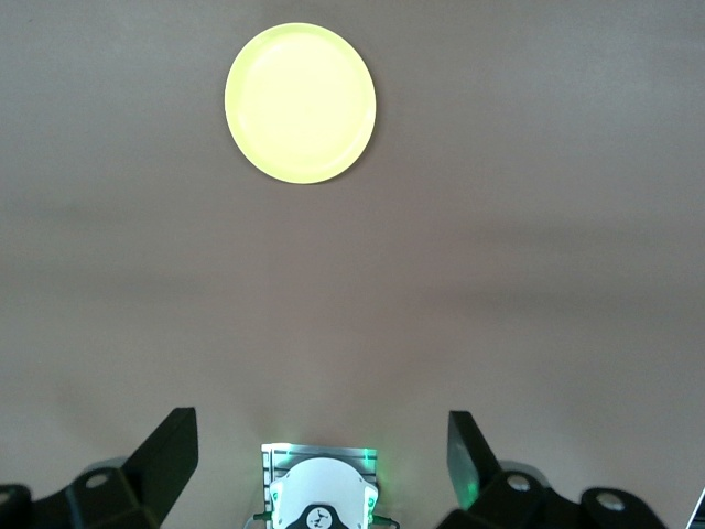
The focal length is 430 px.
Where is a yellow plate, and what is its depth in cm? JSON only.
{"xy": [300, 88], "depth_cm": 52.8}
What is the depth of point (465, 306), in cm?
62.4
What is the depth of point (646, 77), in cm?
51.9
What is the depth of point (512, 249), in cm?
59.4
